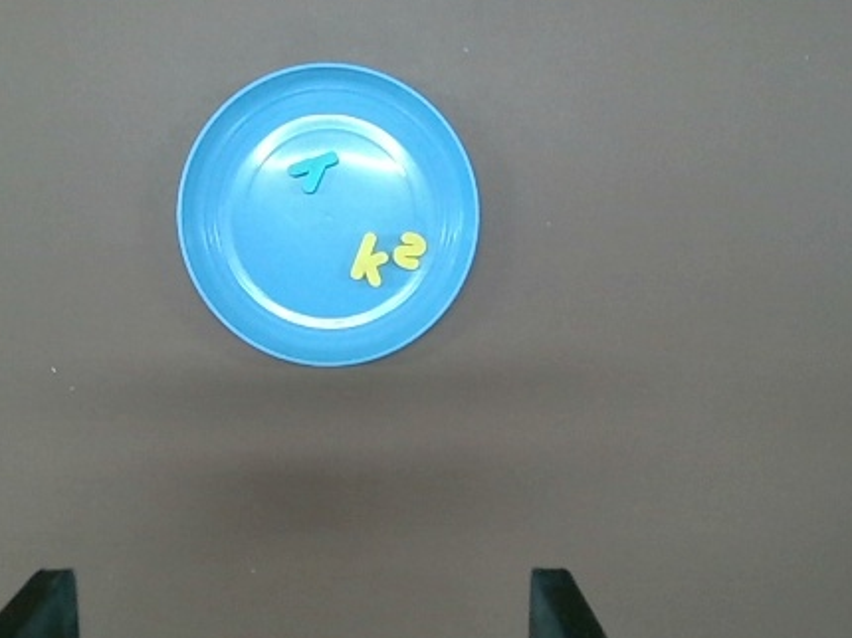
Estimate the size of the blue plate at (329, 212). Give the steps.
Actual span: about 19.8 cm
Edges: (328, 64), (328, 365)
Span in pixels = 365 - 64 = 301 px
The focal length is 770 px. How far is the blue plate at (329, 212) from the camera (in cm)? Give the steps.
Depth = focal length * actual span / span in pixels = 770 * 19.8 / 301 = 50.7 cm
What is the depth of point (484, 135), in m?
0.52
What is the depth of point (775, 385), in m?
0.54
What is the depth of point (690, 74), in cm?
51.7
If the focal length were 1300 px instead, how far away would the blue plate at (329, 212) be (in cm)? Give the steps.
Depth = focal length * actual span / span in pixels = 1300 * 19.8 / 301 = 85.5 cm
